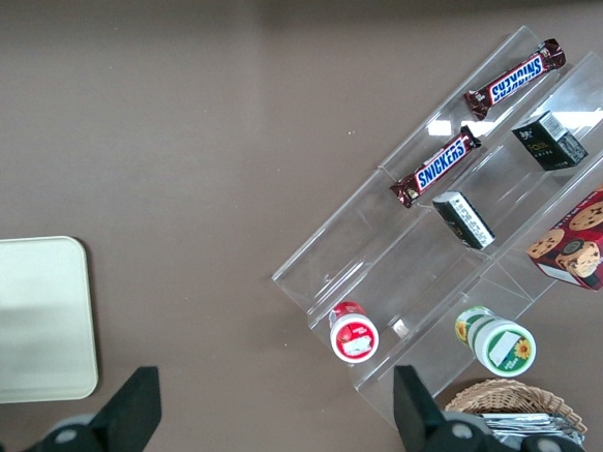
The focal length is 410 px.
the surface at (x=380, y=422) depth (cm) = 64.2
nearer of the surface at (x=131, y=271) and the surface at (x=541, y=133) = surface at (x=541, y=133)
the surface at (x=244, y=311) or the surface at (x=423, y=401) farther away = surface at (x=244, y=311)
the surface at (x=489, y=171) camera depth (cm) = 59.9
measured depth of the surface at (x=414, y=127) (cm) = 60.9
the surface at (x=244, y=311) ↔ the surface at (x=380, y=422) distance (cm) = 27.5
